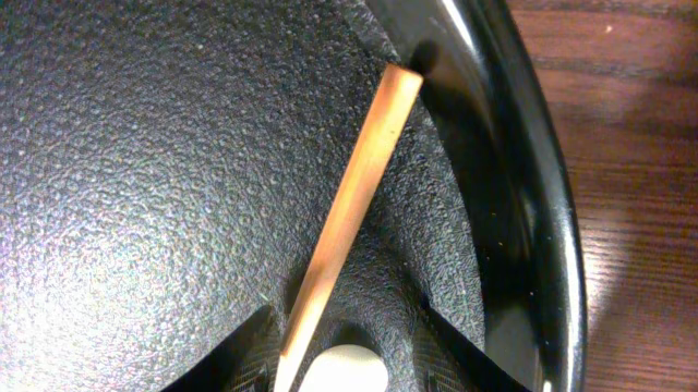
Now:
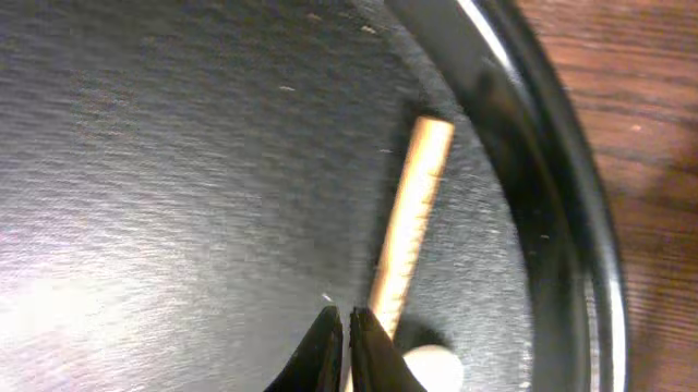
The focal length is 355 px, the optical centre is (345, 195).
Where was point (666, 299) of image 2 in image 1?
[650, 250]
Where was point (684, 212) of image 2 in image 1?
[675, 140]
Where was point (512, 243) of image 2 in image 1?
[453, 194]
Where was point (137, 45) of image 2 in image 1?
out of view
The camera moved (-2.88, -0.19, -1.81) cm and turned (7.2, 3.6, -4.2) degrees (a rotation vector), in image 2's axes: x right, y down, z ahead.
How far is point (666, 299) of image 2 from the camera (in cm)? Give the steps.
Same point in image 1: (650, 250)
Lens distortion: small
Corrected for the turn = (650, 250) rotated by (-7.2, -3.6, 4.2) degrees = (615, 314)
Parallax in x = 615 - 666 = -51 px
Pixels from centre = 615 - 345 = 270 px
Depth = (focal length · move right - pixels from centre · move ahead) / parallax = (355 · (-2.88) - 270 · (-1.81)) / (-51) = (-1022.4 - (-488.7)) / (-51) = -533.7 / (-51) = 10.5 cm
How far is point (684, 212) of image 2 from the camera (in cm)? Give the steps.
Same point in image 1: (675, 140)
Lens distortion: small
Corrected for the turn = (675, 140) rotated by (-7.2, -3.6, 4.2) degrees = (635, 209)
Parallax in x = 635 - 684 = -49 px
Pixels from centre = 635 - 345 = 290 px
Depth = (focal length · move right - pixels from centre · move ahead) / parallax = (355 · (-2.88) - 290 · (-1.81)) / (-49) = (-1022.4 - (-524.9)) / (-49) = -497.5 / (-49) = 10.2 cm
